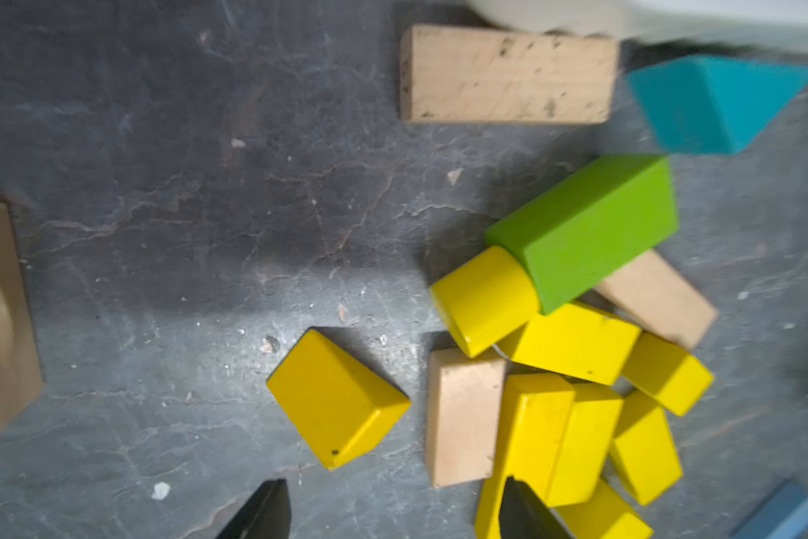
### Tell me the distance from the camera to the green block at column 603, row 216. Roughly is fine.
Around 13 cm.

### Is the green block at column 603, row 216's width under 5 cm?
Yes

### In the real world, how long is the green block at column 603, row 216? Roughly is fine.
It measures roughly 6 cm.

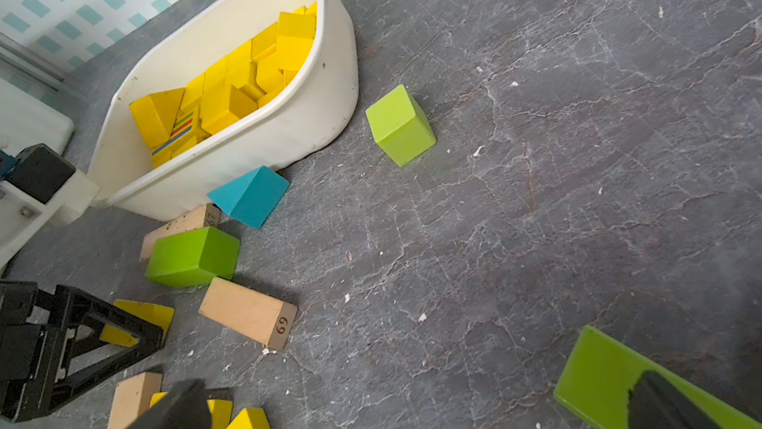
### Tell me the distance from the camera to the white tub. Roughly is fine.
Around 29 cm.

